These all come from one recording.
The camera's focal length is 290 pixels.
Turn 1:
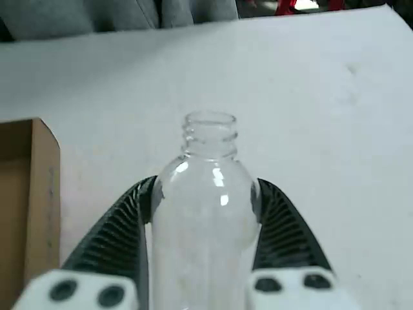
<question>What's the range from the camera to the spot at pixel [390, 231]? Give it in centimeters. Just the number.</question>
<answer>28.0</answer>
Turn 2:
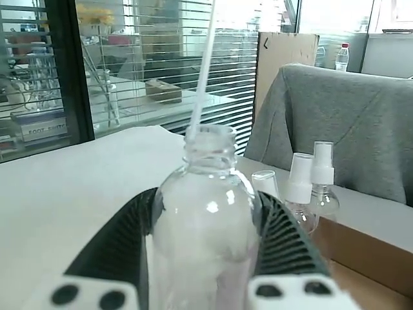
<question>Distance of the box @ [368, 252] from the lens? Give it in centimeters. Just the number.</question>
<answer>32.8</answer>
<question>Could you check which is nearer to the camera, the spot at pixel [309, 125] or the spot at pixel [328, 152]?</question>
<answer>spot at pixel [328, 152]</answer>
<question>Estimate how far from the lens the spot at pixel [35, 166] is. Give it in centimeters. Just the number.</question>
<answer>57.2</answer>
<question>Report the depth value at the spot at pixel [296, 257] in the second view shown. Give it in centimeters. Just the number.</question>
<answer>9.0</answer>
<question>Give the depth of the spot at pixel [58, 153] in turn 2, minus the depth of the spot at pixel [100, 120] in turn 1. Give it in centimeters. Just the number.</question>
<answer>27.4</answer>
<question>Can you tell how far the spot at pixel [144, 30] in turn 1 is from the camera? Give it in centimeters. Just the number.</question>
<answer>46.5</answer>
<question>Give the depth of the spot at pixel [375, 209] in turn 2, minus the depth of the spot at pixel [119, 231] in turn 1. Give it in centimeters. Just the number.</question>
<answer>36.5</answer>
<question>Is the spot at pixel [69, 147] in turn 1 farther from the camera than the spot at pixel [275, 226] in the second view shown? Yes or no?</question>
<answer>yes</answer>
